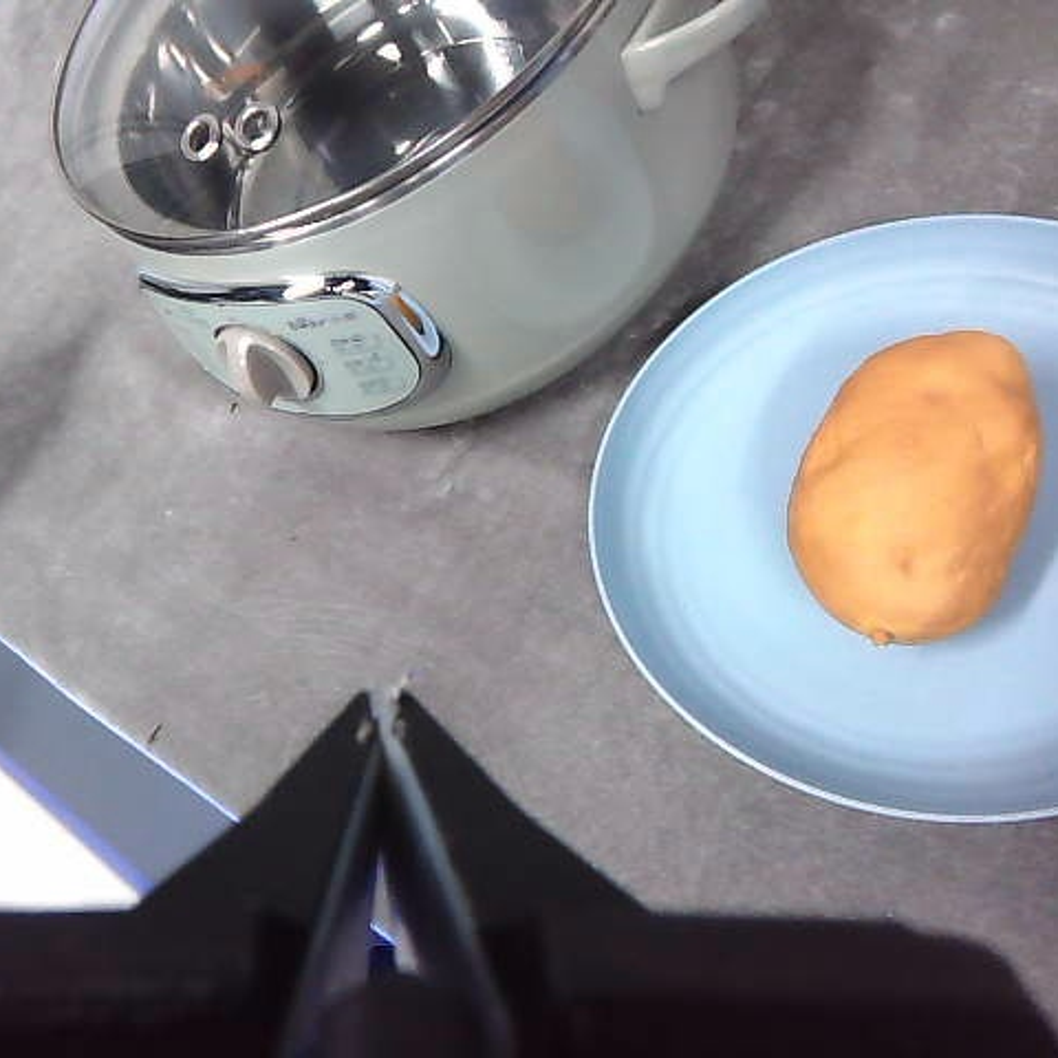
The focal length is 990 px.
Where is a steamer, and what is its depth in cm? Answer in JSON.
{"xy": [543, 199], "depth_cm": 31.4}
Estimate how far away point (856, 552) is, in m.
0.275
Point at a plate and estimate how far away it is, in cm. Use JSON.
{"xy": [697, 598], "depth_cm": 33.6}
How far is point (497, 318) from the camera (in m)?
0.341
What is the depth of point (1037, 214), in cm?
34.5
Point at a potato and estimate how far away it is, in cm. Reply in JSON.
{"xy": [918, 488], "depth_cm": 26.7}
